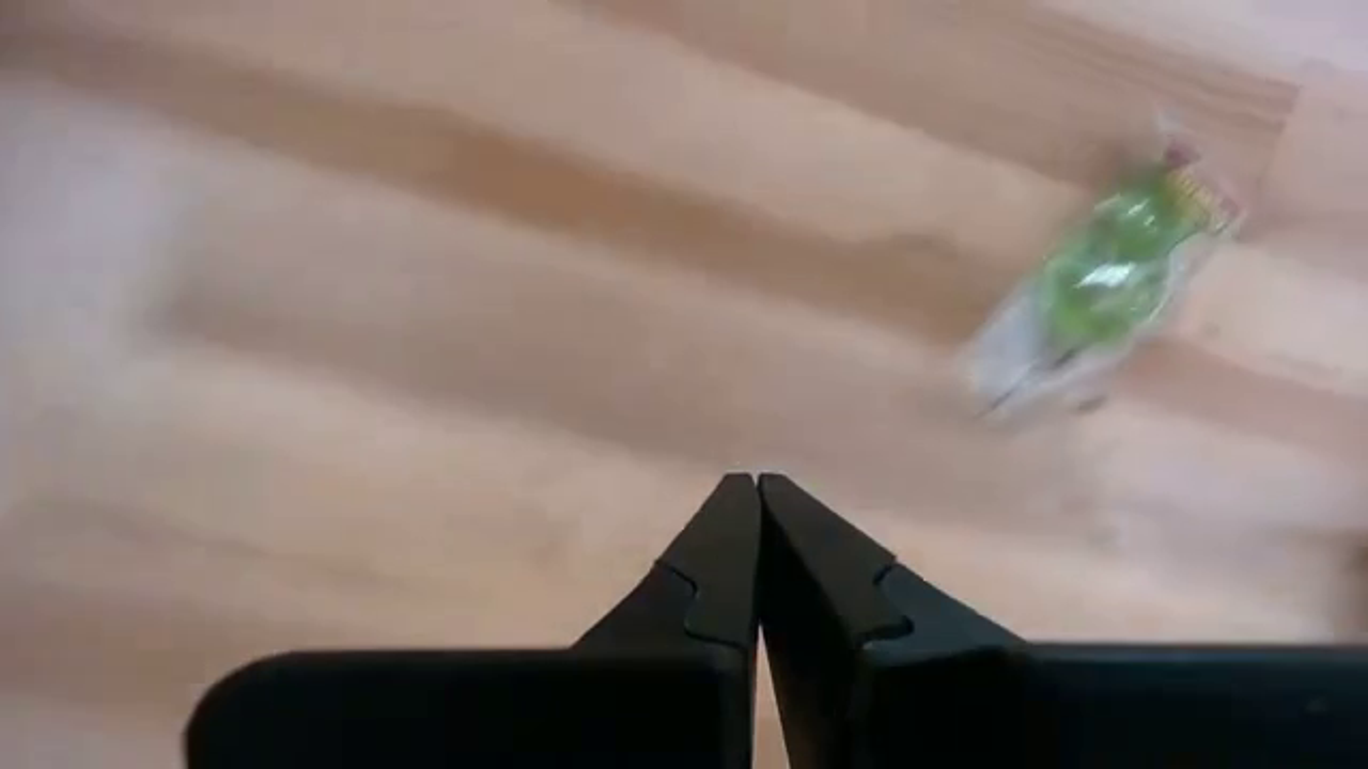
Check the length of the stray green-wrapped sweet.
4.4 centimeters
how far away is the stray green-wrapped sweet from the camera in this shot
16.3 centimeters
